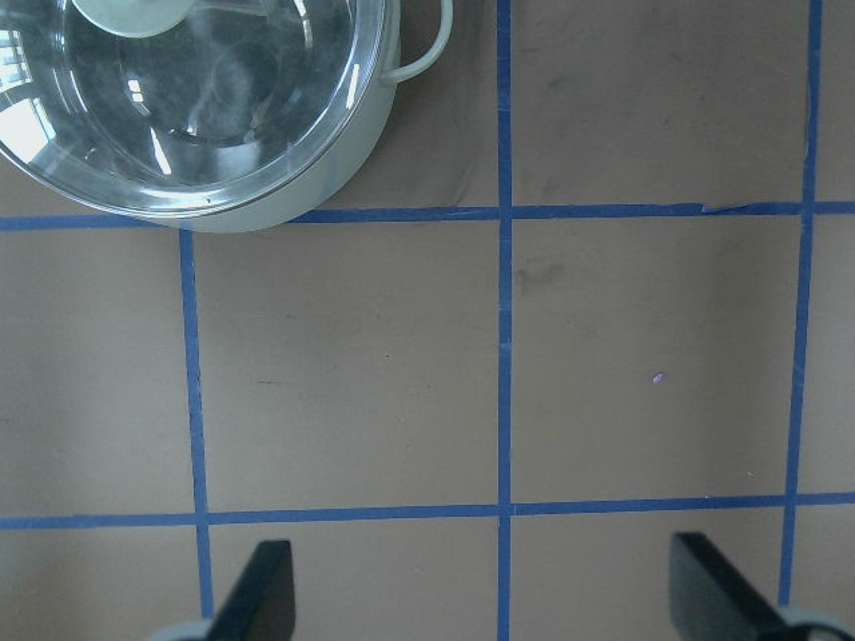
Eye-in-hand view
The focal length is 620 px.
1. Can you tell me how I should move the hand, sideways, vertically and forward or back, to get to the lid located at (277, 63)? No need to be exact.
You'd move 115 mm to the left, 205 mm up and 269 mm forward.
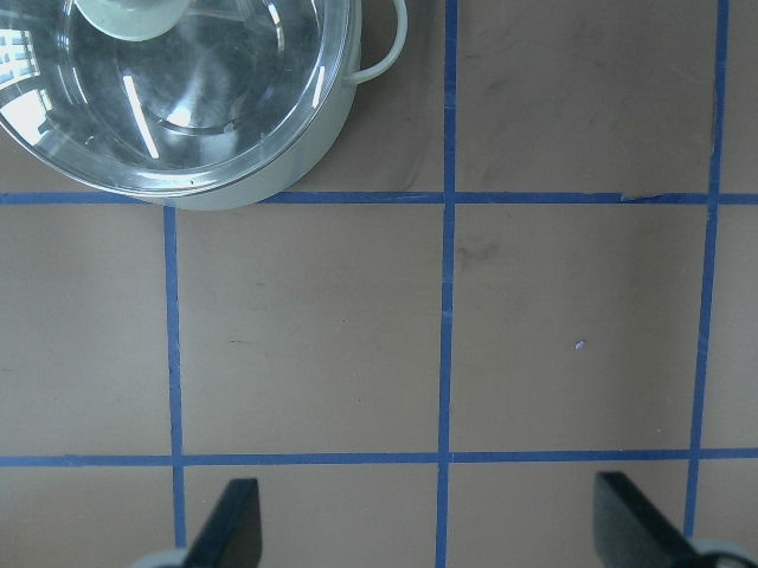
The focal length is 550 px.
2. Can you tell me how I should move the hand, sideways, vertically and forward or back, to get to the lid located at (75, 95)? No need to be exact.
You'd move 223 mm to the left, 168 mm up and 231 mm forward.
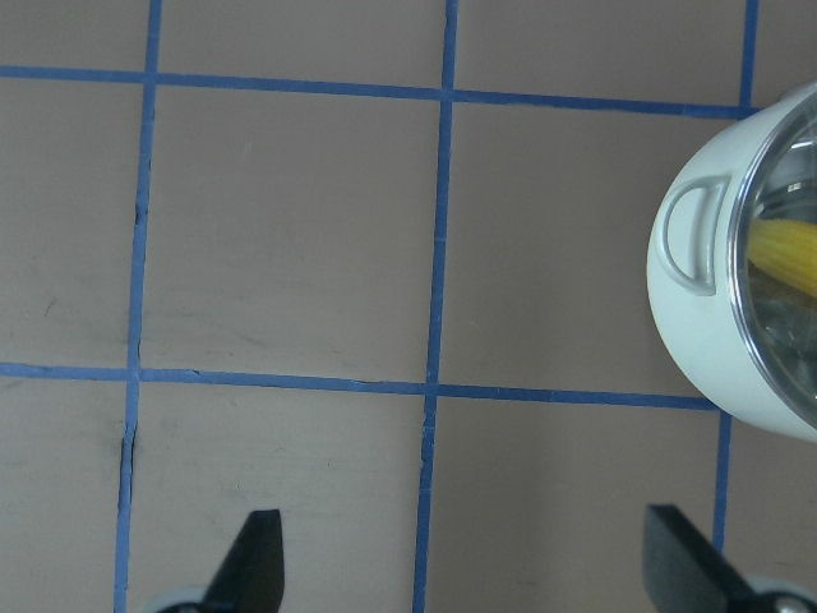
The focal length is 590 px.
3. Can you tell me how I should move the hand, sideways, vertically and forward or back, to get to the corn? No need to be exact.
You'd move 238 mm to the right, 76 mm up and 247 mm forward.
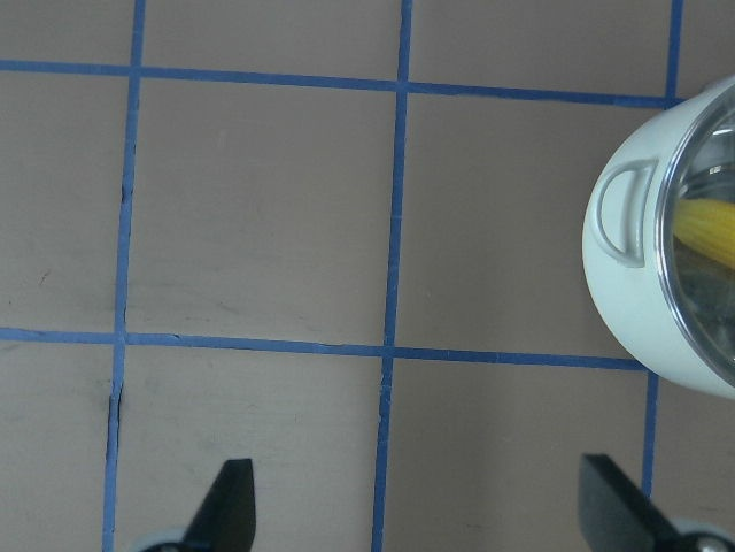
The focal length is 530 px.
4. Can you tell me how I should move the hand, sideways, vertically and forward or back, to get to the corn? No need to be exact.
You'd move 238 mm to the right, 74 mm up and 246 mm forward.
